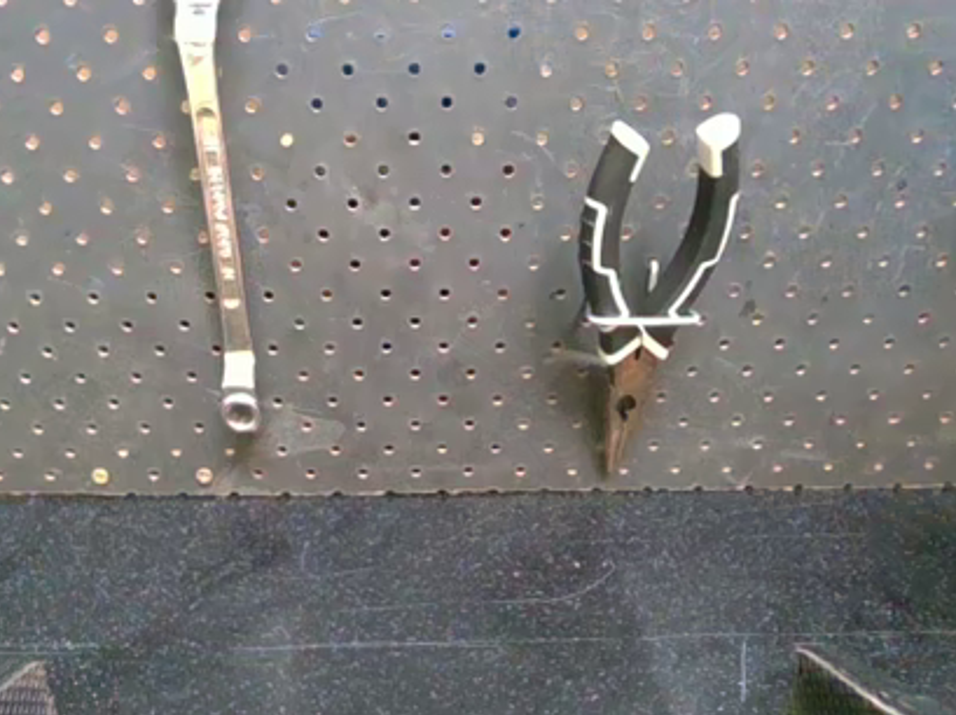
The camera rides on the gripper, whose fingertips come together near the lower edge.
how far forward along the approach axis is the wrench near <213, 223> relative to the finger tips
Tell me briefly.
About 23.9 cm, forward only.
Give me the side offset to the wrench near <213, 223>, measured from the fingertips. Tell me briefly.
Just about 9.3 cm left.
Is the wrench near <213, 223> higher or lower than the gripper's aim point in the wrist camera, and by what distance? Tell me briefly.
0.9 cm up relative to the gripper axis.
